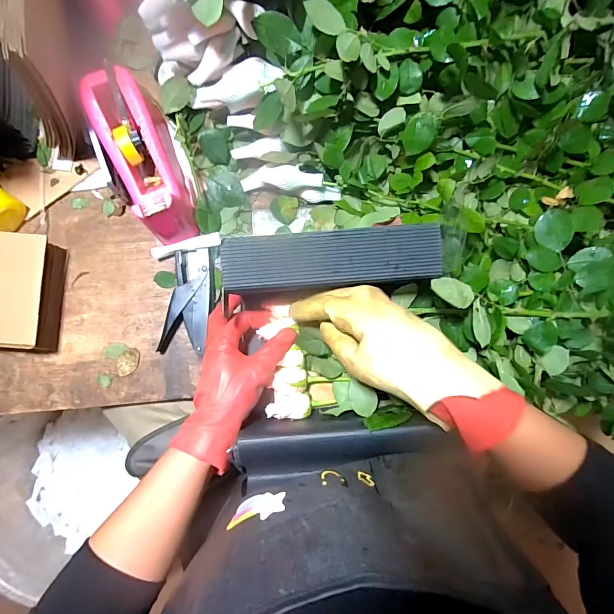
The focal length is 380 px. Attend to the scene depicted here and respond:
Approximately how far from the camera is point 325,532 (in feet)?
0.758

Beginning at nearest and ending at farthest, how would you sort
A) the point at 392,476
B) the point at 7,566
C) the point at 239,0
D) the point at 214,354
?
the point at 392,476
the point at 214,354
the point at 239,0
the point at 7,566

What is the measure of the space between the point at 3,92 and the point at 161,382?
42.1cm

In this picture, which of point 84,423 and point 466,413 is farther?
point 84,423

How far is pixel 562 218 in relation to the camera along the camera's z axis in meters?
0.450

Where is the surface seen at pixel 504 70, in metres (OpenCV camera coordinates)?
(0.256, -0.306, 0.490)

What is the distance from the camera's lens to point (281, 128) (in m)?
0.515

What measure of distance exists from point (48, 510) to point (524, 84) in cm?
147.2

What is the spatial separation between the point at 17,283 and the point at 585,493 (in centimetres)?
65.2

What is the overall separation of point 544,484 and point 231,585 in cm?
25.4

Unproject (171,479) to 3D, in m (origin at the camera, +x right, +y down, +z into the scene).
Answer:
(-0.127, 0.161, 0.354)

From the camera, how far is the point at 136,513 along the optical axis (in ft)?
1.121

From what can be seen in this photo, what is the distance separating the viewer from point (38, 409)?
1.736 ft

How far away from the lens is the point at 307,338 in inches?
17.26

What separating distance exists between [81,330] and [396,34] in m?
0.573

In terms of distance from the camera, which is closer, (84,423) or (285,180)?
(285,180)

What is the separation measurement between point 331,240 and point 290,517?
9.23 inches

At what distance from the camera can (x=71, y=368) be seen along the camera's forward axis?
530mm

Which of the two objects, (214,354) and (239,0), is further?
(239,0)

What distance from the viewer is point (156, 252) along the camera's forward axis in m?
0.527

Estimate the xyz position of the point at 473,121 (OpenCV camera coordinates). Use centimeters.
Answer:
(21.7, -24.3, 49.5)

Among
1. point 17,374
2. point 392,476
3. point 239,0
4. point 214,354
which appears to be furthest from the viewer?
point 17,374

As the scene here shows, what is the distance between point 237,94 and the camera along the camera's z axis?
483mm
